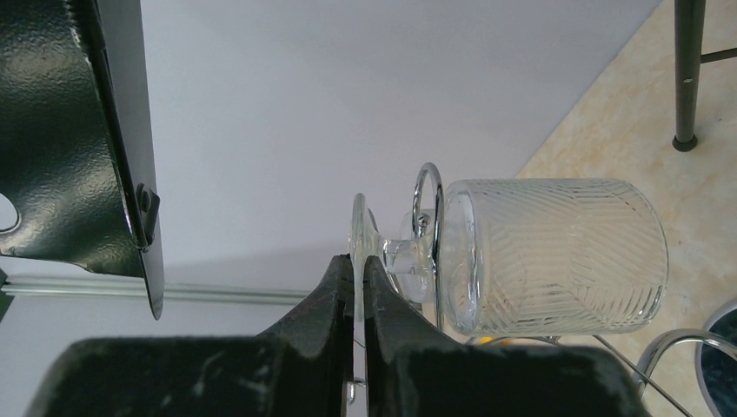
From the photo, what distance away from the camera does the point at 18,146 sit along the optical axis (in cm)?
11.7

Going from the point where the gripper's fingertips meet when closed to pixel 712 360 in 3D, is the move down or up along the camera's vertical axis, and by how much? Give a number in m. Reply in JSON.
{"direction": "down", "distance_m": 0.112}

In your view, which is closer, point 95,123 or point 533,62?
point 95,123

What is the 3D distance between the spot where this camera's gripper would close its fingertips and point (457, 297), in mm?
42

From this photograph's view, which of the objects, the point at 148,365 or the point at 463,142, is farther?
the point at 463,142

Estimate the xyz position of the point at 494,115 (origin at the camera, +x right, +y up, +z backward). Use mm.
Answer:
(185, 140, -554)

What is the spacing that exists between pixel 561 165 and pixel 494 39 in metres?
0.215

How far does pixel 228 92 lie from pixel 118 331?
63.0cm

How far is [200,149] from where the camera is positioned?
0.568m

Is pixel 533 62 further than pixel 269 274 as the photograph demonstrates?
No

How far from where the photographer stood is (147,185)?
0.359 feet

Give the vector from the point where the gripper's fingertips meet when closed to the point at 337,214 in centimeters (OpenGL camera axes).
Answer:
(-5.6, 1.4, -57.0)

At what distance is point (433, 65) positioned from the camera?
48.4 centimetres

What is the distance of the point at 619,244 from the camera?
0.487 ft

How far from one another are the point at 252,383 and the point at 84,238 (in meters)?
0.148

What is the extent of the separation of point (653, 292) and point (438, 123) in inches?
17.61

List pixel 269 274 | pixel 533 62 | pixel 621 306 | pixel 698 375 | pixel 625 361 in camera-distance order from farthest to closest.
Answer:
pixel 269 274 → pixel 533 62 → pixel 625 361 → pixel 698 375 → pixel 621 306

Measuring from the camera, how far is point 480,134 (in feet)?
1.906

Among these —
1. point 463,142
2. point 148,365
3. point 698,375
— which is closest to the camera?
point 148,365

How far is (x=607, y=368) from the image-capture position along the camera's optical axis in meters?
0.032

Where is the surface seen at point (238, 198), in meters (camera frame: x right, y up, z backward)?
(-0.230, 0.022, -0.663)

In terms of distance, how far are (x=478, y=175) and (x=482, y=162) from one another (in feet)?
0.106

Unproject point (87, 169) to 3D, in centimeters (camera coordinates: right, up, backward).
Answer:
(-9.1, 1.3, -12.0)

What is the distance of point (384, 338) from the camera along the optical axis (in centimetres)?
7.2

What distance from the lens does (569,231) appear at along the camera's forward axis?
0.151 meters

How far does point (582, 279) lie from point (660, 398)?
0.358 m

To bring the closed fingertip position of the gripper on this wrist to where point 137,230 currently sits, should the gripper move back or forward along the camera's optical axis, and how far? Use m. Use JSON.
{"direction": "back", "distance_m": 0.048}
